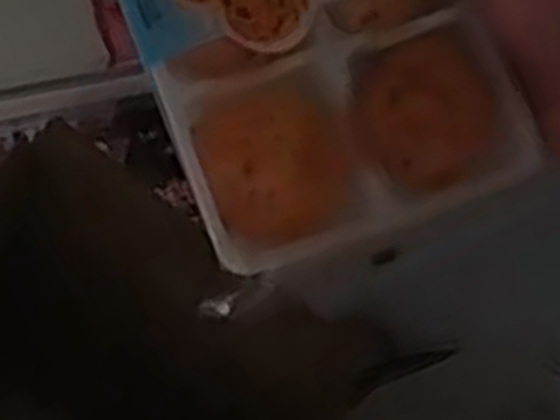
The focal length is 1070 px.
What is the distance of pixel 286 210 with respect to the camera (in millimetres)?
382

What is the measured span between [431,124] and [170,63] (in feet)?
0.34

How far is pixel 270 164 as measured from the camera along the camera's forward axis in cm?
38.1

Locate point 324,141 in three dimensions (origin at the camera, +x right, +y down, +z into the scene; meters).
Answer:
(0.016, -0.025, 0.392)

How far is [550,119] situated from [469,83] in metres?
0.03

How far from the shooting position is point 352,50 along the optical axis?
401 millimetres

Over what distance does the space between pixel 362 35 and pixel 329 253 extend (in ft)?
0.27

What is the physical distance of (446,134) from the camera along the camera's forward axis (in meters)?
0.41

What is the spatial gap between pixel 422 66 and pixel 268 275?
0.10 meters

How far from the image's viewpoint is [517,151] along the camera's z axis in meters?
0.42

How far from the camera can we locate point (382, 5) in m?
0.40

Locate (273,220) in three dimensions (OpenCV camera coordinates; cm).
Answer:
(-0.3, 0.3, 38.0)

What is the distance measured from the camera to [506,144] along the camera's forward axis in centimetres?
41.7

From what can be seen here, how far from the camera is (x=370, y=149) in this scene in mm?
403

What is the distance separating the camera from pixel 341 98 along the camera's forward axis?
0.40 m

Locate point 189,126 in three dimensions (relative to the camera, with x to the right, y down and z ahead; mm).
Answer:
(-32, -30, 379)

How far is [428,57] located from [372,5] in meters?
0.03
